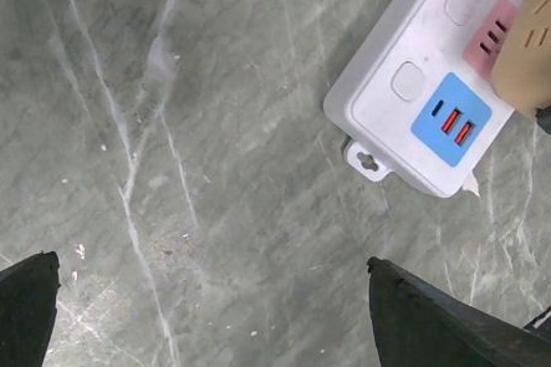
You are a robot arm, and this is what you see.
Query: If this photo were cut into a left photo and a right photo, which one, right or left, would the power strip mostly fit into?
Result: right
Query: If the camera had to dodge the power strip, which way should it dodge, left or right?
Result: left
